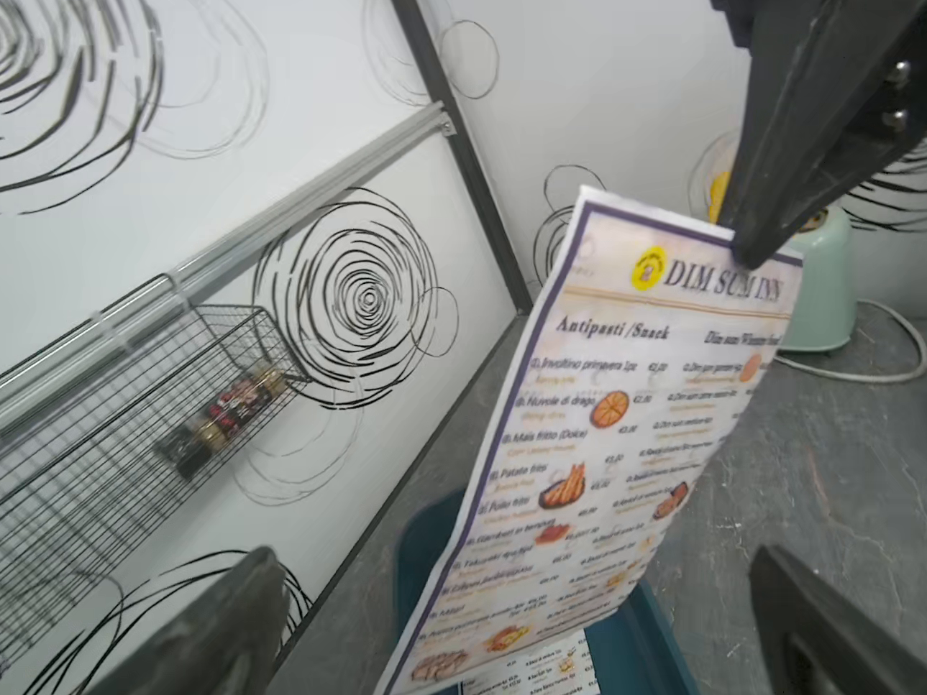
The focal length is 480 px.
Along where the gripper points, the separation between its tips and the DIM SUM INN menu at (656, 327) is 7.1 centimeters.
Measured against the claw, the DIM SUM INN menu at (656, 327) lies right.
